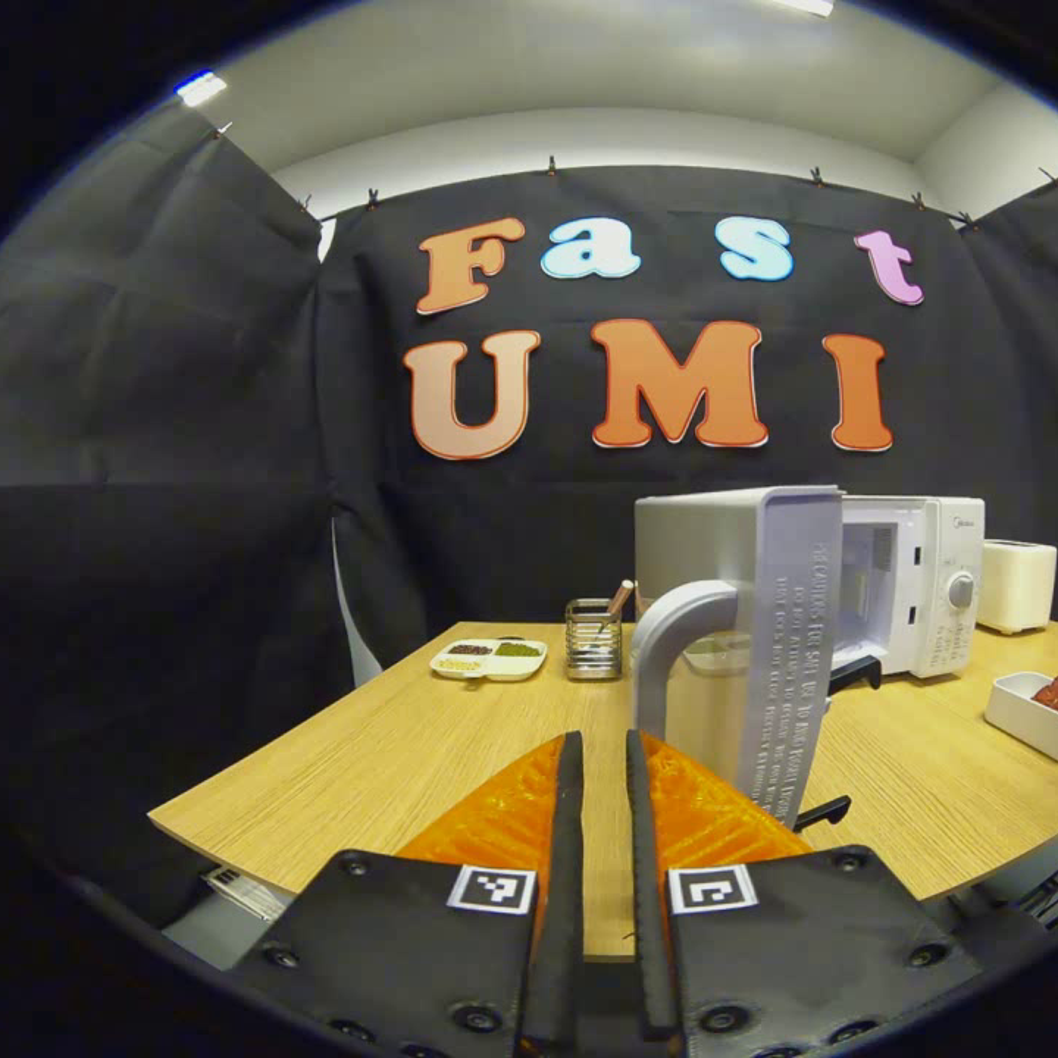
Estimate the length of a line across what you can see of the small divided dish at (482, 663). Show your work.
True span ≈ 16.4 cm
Edge pixels: (432, 659), (544, 659)
Span in pixels = 544 − 432 = 112 px
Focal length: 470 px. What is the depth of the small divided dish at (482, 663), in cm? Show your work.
Distance = focal length × true span / span in pixels = 470 × 16.4 / 112 = 68.8 cm
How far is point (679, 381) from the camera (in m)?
0.946
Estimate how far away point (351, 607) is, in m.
1.027
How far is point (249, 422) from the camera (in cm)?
72.4
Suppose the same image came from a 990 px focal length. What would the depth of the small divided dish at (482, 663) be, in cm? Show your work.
Distance = focal length × true span / span in pixels = 990 × 16.4 / 112 = 145.0 cm
